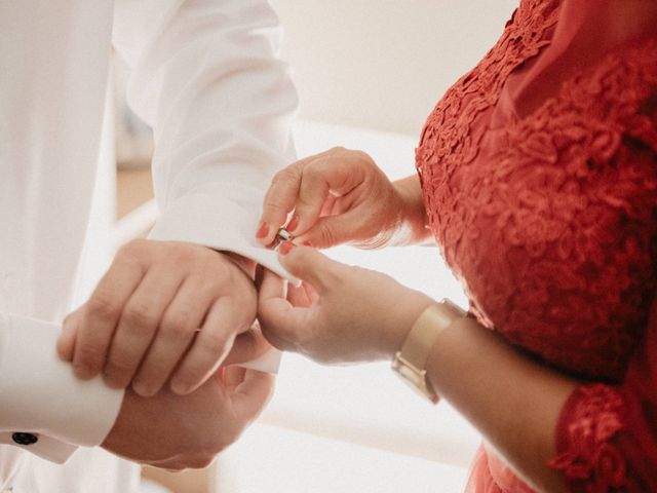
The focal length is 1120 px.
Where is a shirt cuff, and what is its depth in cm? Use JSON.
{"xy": [219, 224], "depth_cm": 77.4}
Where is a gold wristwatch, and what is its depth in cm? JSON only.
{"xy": [423, 345], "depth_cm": 67.1}
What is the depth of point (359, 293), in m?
0.69
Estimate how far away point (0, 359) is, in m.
0.69
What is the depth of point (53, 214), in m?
0.79
